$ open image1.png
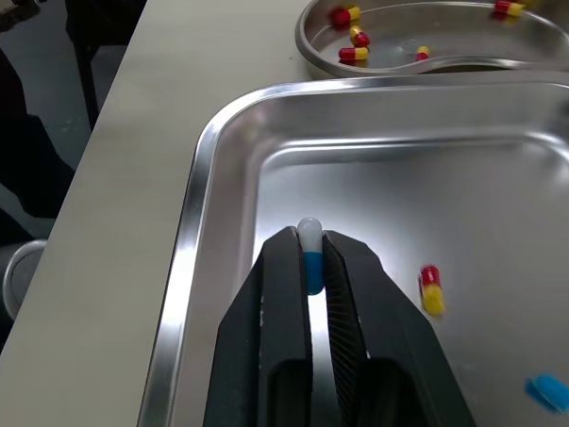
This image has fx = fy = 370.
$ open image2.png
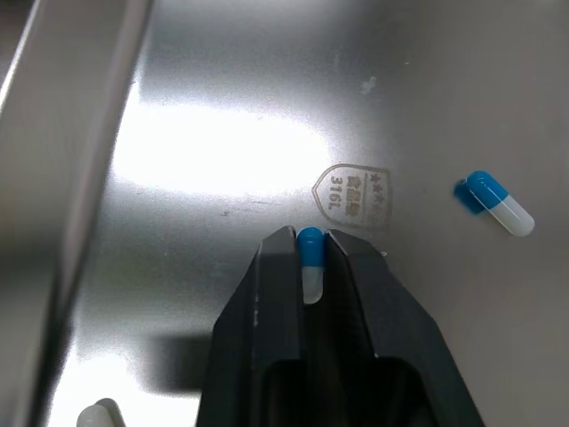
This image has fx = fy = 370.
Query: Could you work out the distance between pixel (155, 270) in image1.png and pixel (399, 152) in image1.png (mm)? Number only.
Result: 141
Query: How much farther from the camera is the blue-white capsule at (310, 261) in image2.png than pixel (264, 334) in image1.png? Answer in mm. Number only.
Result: 37
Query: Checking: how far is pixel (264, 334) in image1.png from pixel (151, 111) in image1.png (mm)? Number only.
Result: 214
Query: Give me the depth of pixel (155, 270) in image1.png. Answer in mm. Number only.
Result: 175
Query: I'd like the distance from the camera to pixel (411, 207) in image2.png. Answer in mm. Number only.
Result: 114
